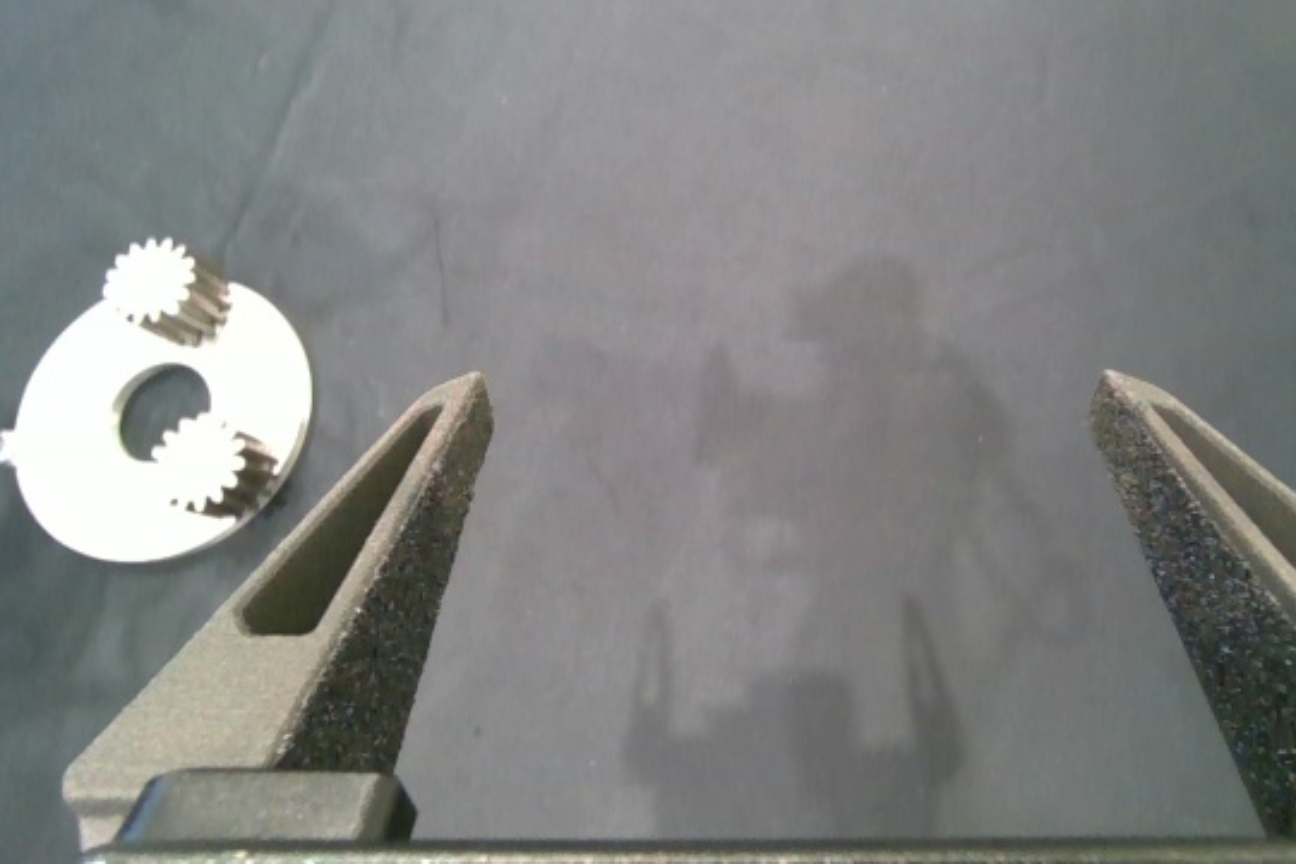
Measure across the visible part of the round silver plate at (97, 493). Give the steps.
True size ≈ 14.5 cm
Edge pixels: (9, 446), (311, 406)
Size in pixels = √((311 - 9)² + (446 - 406)²) = 305 px
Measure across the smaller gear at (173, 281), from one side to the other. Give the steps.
True size ≈ 3.8 cm
Edge pixels: (149, 329), (187, 254)
Size in pixels = √((187 - 149)² + (329 - 254)²) = 84 px
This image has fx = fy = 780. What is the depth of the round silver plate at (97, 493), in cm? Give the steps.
Distance from the camera = focal length × true size / size in pixels = 780 × 14.5 / 305 = 37.1 cm
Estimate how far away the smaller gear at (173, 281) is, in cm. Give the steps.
Distance from the camera = focal length × true size / size in pixels = 780 × 3.8 / 84 = 35.3 cm
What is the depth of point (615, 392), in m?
0.37
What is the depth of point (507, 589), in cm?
34.3
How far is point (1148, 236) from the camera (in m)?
0.37
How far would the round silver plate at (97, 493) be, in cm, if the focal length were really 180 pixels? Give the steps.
Distance from the camera = focal length × true size / size in pixels = 180 × 14.5 / 305 = 8.6 cm
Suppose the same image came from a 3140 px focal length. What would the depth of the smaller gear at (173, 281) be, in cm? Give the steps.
Distance from the camera = focal length × true size / size in pixels = 3140 × 3.8 / 84 = 142.0 cm
